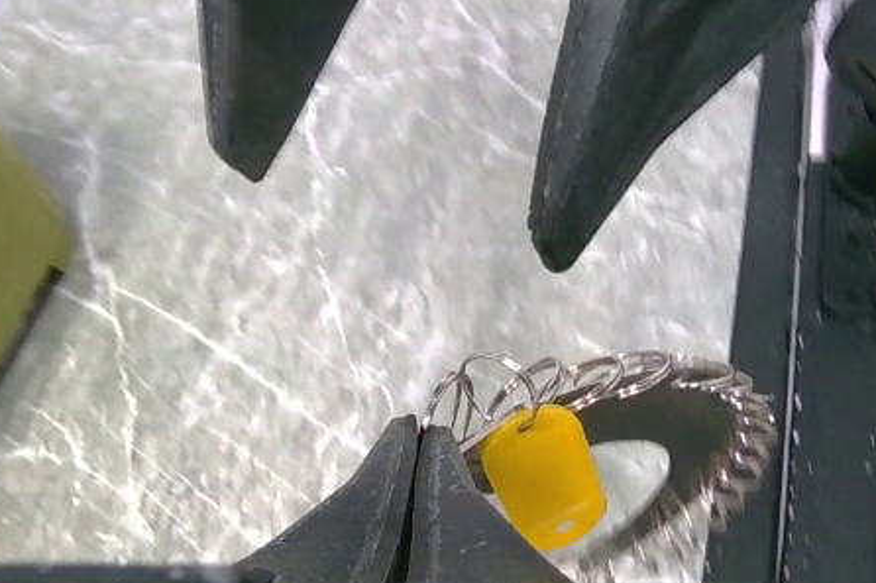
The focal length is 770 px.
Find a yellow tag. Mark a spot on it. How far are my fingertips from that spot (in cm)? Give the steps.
Where the fingertips would meet: pixel (424, 442), depth ≈ 14.9 cm
Yellow tag: pixel (539, 462), depth ≈ 15.8 cm
Forward = object depth − fingertip depth = 15.8 − 14.9 = 0.9 cm
Right of the fingertips ≈ 2.3 cm
Down from the fingertips ≈ 0.5 cm
Distance = √(forward² + right² + down²) = √(0.9² + 2.3² + 0.5²) = 2.5 cm
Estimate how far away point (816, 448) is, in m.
0.40
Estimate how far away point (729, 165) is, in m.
0.50
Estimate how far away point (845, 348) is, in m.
0.42
